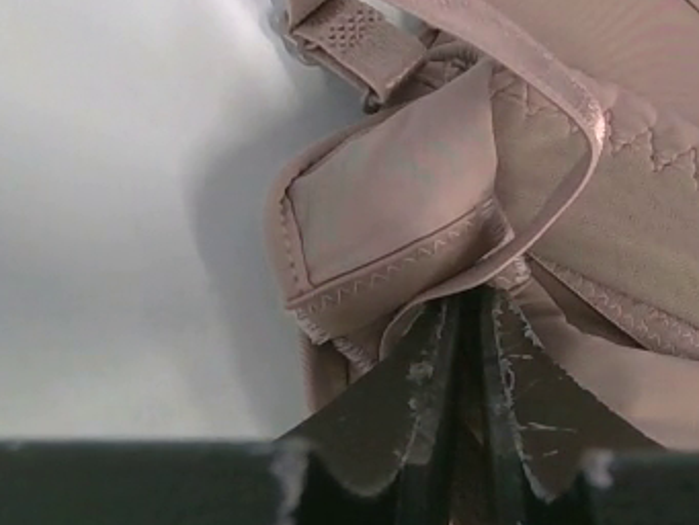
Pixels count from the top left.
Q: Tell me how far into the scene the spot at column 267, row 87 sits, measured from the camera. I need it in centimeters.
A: 13.6 cm
